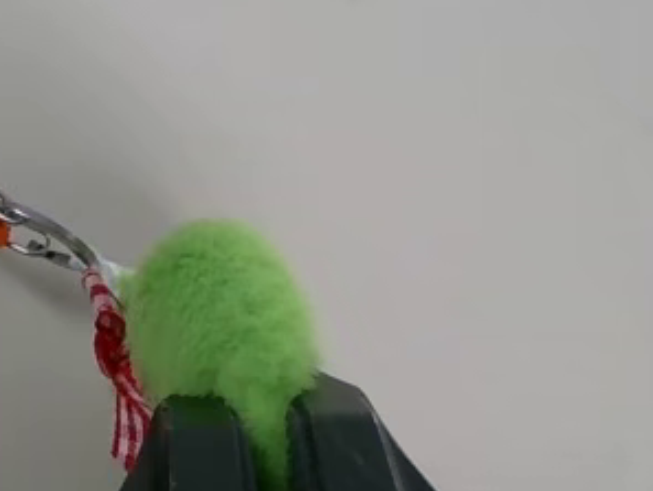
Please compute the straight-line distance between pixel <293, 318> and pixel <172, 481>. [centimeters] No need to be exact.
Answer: It's about 3cm.
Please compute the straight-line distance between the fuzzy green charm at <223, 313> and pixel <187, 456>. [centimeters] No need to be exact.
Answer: It's about 2cm.
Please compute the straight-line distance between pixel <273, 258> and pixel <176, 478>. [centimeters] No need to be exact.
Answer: It's about 3cm.
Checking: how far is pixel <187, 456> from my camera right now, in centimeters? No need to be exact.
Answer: That's 7cm.
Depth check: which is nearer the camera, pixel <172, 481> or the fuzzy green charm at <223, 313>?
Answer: Pixel <172, 481> is closer to the camera.
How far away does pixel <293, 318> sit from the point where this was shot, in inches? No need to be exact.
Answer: Pixel <293, 318> sits about 4in away.
